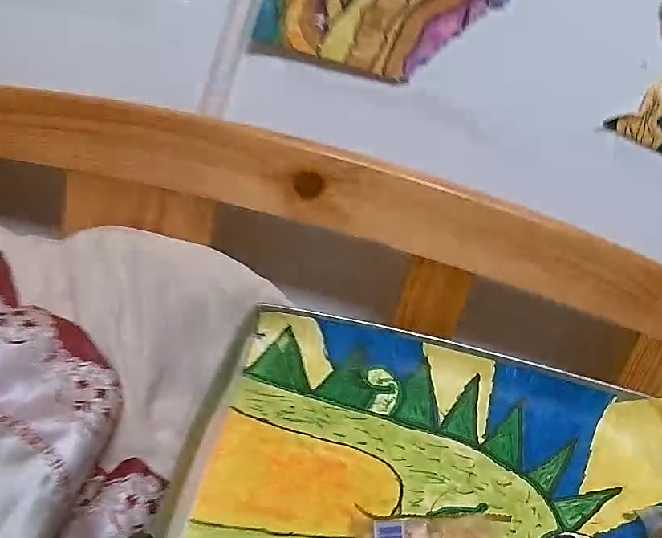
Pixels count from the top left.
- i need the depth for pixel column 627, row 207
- 46.1 cm
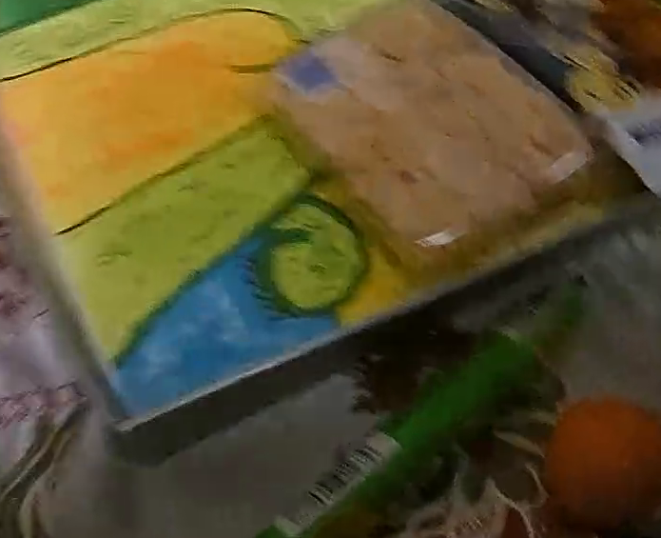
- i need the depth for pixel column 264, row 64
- 26.4 cm
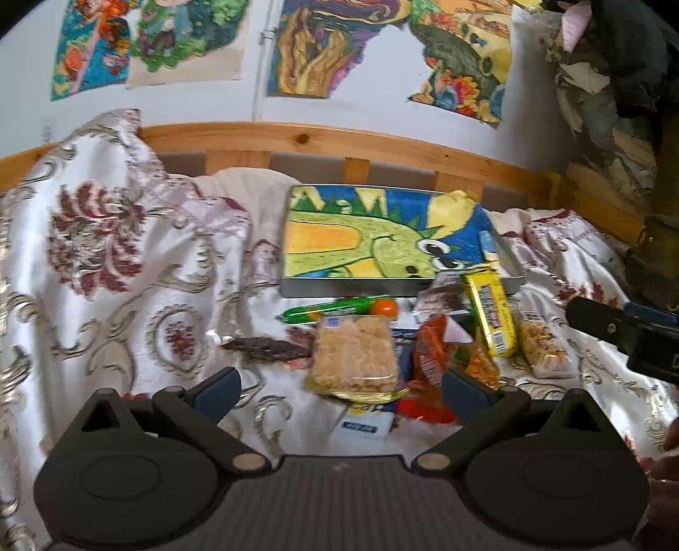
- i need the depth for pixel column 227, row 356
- 27.2 cm
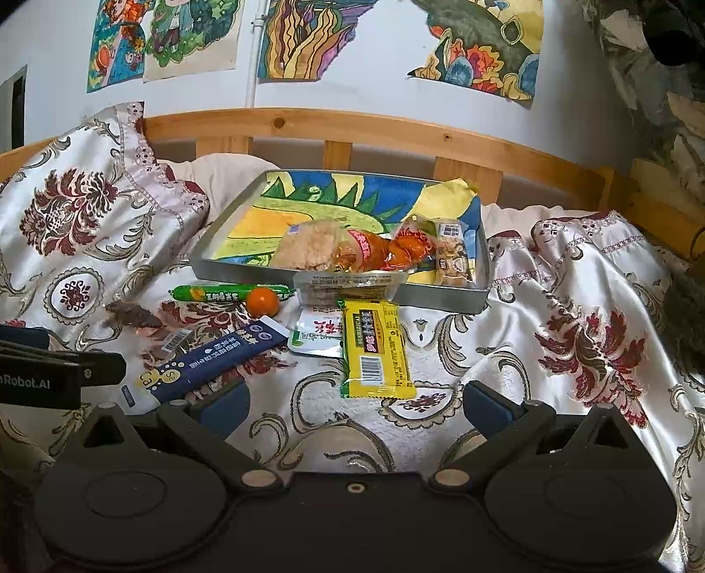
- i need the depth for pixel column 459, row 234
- 37.9 cm
